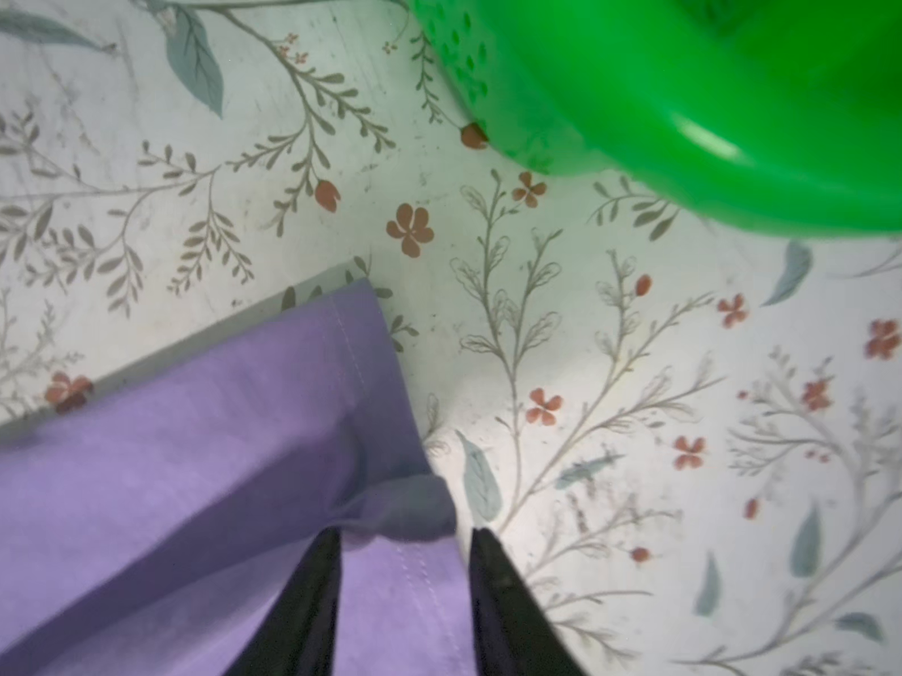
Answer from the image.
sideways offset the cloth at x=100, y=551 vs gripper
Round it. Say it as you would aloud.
Left: ten centimetres.

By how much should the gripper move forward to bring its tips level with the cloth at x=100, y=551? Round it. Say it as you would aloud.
Two centimetres.

